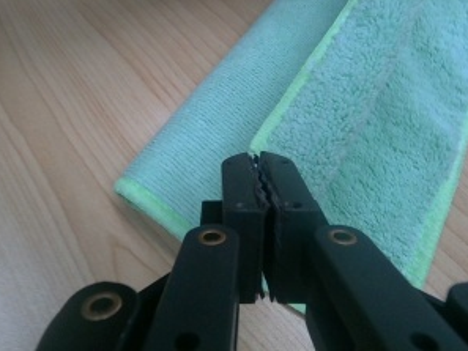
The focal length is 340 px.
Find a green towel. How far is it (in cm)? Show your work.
Position in the image: (372, 118)
Edge pixels: (220, 64), (465, 150)
Apparent size = sqrt((465 - 220)^2 + (150 - 64)^2) = 260 px
True size ≈ 13.1 cm
Depth = focal length * true size / apparent size = 340 * 13.1 / 260 = 17.1 cm
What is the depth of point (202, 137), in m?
0.163
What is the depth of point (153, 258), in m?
0.145
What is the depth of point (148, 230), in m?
0.151
